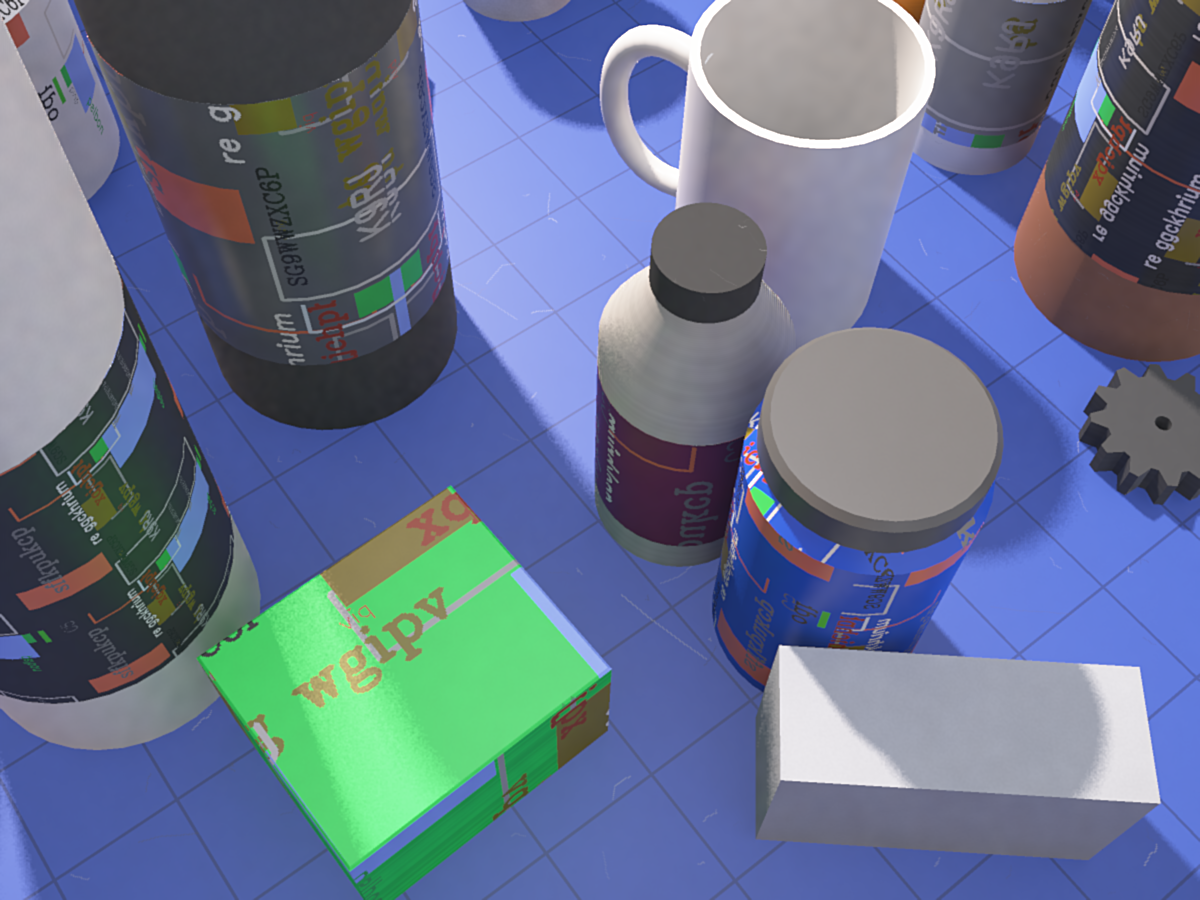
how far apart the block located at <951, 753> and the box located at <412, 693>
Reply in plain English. approx 14.5 cm
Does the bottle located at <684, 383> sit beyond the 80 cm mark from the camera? No.
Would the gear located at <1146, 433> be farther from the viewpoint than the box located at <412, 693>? Yes.
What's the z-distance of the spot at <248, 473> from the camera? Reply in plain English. 46.4 cm, roughly.
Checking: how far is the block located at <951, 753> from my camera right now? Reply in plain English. I'd say 35.8 cm.
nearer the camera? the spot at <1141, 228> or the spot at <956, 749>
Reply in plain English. The spot at <956, 749> is closer.
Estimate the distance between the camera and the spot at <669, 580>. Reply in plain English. The camera is 44.6 cm from the spot at <669, 580>.
